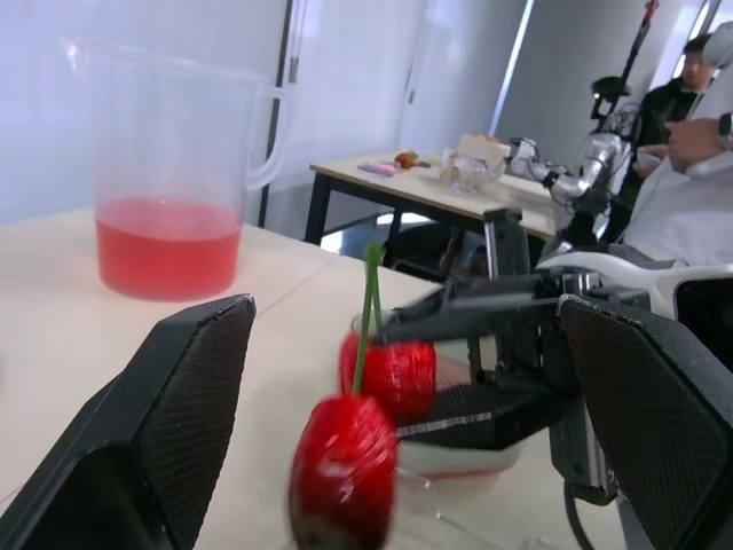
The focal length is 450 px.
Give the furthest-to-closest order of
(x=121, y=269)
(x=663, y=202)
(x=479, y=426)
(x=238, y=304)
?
(x=663, y=202)
(x=121, y=269)
(x=479, y=426)
(x=238, y=304)

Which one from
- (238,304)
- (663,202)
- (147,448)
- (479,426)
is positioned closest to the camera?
(147,448)

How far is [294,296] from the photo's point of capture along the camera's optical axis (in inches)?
24.24

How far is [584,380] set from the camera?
3.55 inches

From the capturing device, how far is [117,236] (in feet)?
1.634

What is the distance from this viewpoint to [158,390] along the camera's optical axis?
0.061m

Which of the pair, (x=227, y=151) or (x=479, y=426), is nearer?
(x=479, y=426)

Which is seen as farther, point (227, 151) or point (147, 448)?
point (227, 151)

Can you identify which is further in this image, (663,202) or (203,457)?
(663,202)

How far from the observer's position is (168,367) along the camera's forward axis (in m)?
0.065

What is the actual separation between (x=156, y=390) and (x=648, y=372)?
0.074 metres

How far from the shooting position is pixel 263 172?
0.608 m

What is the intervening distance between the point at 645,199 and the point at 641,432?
43.92 inches

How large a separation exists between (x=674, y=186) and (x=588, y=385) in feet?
3.672

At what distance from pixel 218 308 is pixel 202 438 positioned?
0.92 inches

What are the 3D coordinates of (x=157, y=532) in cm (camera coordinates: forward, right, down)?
(6.1, -2.9, 3.5)

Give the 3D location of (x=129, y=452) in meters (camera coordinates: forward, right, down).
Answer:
(0.055, -0.029, 0.021)

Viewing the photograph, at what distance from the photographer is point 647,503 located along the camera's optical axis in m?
0.070

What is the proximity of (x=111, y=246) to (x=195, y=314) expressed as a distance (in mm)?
500

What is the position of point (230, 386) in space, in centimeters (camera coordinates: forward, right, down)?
(8.7, -2.6, 2.1)

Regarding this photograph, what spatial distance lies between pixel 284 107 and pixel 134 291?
290mm

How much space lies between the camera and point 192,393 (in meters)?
0.069

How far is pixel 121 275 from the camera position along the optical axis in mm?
512
